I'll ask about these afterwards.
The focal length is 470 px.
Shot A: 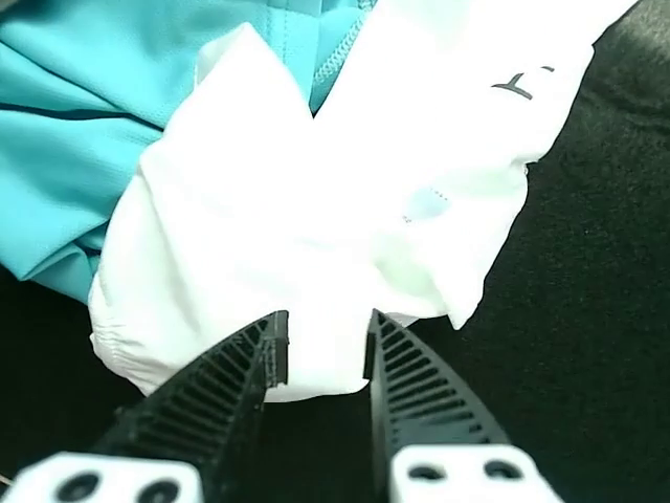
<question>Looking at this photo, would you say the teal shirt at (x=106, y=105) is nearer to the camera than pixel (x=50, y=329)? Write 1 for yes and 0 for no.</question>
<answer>1</answer>
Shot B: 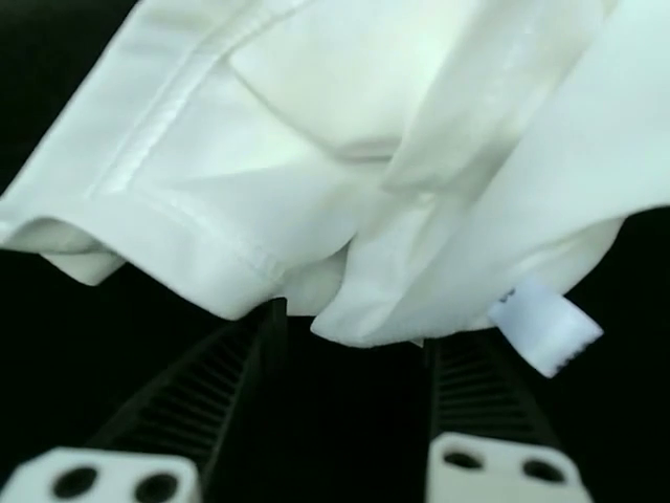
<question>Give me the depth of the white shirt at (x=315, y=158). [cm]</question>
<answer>11</answer>
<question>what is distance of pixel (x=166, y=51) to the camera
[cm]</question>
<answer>11</answer>
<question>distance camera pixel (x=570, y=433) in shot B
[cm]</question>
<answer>16</answer>
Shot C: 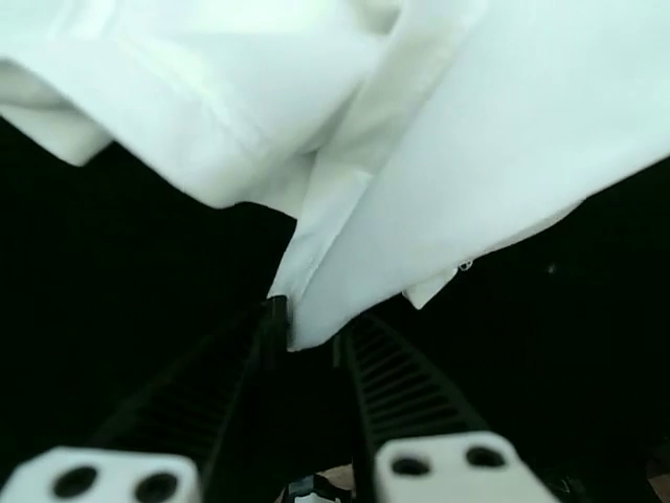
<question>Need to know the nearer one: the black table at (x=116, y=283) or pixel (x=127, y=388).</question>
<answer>black table at (x=116, y=283)</answer>
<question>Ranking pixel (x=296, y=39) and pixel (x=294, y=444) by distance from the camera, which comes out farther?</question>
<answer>pixel (x=294, y=444)</answer>
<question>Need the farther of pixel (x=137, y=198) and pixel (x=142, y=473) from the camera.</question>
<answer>pixel (x=137, y=198)</answer>
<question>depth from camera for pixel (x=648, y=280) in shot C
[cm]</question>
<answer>15</answer>
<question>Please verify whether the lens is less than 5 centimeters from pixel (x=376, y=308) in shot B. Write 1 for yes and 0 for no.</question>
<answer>0</answer>
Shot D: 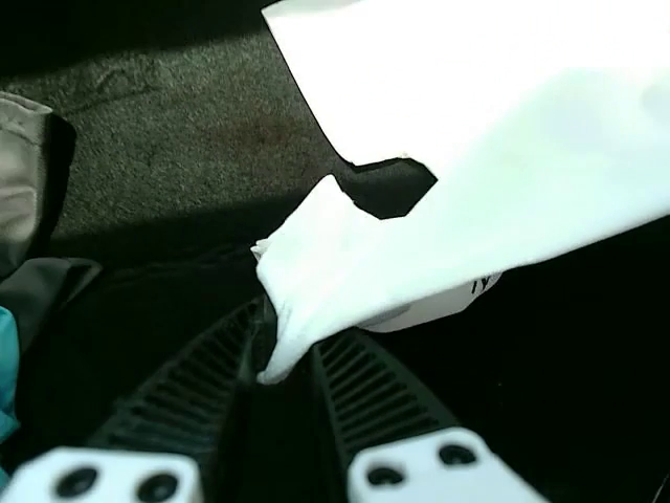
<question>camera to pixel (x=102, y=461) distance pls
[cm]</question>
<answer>7</answer>
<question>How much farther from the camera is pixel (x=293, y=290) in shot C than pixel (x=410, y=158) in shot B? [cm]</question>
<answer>2</answer>
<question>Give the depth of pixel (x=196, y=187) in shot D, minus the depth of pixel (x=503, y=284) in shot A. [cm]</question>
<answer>5</answer>
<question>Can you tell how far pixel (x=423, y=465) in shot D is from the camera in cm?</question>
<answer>7</answer>
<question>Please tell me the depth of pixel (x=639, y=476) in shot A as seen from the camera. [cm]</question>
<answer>21</answer>
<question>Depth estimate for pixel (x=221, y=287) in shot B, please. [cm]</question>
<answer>12</answer>
